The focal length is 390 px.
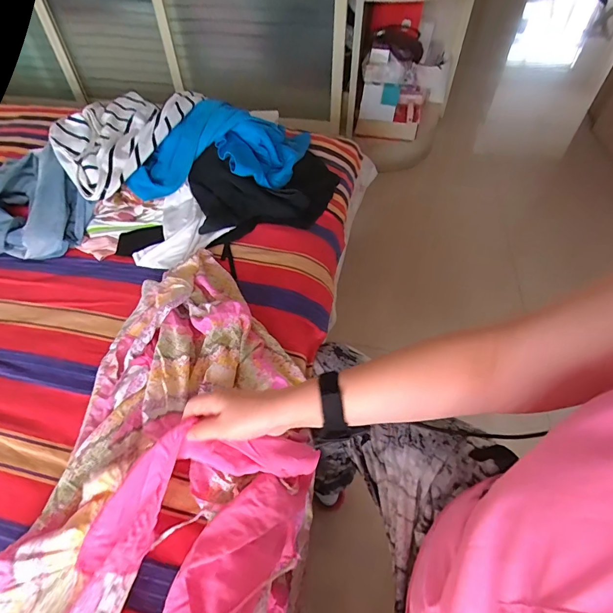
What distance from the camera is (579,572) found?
0.610 ft

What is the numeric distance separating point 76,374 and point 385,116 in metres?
1.74

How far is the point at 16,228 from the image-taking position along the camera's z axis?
0.74m

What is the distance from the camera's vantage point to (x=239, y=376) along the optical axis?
0.59 meters

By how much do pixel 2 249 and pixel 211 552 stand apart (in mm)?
688

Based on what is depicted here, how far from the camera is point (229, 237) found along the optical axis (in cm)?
81.1

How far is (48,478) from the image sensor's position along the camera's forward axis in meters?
0.51

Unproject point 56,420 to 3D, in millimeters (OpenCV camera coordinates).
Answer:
(-361, 164, 557)

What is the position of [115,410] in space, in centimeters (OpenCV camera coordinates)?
(-26.6, 14.5, 53.6)

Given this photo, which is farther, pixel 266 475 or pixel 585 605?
pixel 266 475

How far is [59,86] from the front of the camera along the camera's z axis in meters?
1.83

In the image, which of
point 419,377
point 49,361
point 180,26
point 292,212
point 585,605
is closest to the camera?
point 585,605

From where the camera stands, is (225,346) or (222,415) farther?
(225,346)

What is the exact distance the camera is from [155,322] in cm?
61.1

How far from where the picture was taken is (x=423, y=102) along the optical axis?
1.99m

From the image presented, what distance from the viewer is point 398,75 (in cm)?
181.7

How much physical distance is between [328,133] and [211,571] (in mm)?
1747

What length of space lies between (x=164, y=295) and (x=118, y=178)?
0.964 feet

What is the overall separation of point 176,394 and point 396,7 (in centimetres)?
198.0

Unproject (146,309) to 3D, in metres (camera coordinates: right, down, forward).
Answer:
(-0.269, 0.005, 0.650)

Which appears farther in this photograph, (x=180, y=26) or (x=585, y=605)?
(x=180, y=26)

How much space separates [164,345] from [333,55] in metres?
1.34

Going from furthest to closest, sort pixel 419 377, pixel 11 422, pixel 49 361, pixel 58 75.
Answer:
pixel 58 75 → pixel 49 361 → pixel 11 422 → pixel 419 377
